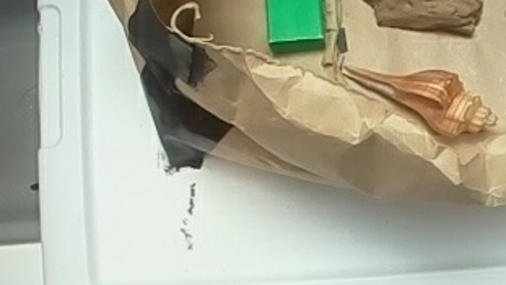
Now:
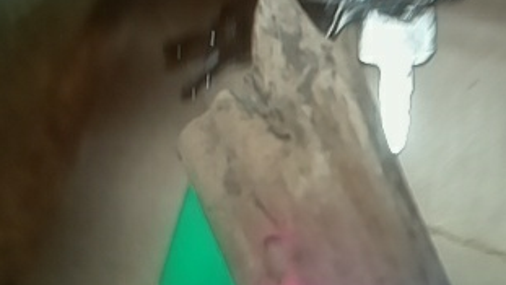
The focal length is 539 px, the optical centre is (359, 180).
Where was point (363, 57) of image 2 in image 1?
out of view
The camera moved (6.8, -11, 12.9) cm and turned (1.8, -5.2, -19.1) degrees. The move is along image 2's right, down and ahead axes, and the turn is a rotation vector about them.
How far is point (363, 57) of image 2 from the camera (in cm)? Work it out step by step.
In image 1: out of view, so can't triangulate
Depth by eye ~ 20.2 cm
